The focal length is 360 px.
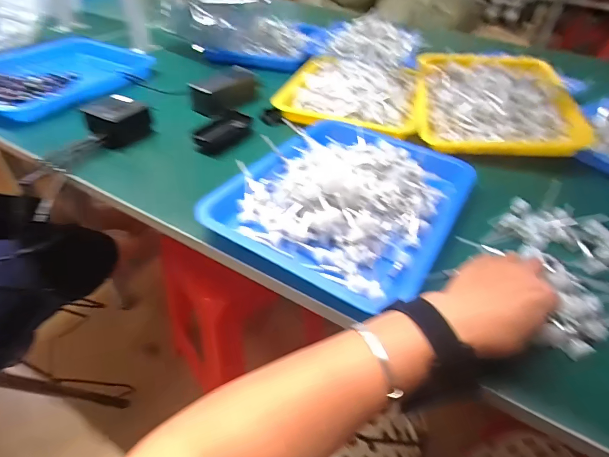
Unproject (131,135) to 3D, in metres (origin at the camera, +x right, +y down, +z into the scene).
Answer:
(-0.277, -0.149, 0.581)

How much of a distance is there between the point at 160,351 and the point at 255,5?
93.2cm

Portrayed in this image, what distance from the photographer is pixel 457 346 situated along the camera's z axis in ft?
0.808

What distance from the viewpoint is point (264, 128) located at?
0.625 m

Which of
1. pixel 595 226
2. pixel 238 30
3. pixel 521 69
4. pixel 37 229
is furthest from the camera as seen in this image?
pixel 238 30

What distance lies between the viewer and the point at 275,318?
838mm

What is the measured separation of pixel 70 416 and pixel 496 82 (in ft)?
3.997

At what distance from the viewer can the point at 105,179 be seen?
0.580 m

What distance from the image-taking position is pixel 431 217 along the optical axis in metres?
0.452

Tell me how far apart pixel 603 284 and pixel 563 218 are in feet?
0.303

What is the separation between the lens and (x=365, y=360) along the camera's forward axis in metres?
0.238

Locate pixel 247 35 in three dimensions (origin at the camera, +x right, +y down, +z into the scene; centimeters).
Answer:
(-13.6, -46.3, 87.3)

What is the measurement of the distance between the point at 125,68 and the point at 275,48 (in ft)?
1.113

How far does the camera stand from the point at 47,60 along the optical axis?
0.768 metres

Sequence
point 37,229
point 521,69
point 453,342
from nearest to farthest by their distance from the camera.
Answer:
point 453,342
point 521,69
point 37,229

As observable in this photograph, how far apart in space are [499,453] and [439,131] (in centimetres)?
51.4

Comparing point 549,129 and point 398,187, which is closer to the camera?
point 398,187

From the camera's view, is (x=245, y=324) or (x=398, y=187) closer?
(x=398, y=187)

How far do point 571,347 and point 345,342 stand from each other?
241 mm

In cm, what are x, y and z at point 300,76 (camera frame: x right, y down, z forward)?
(-0.9, -30.8, 73.6)

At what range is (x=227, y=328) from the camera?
76.7 centimetres

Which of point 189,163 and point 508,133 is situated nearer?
point 508,133

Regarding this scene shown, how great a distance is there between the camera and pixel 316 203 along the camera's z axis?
43.2 centimetres
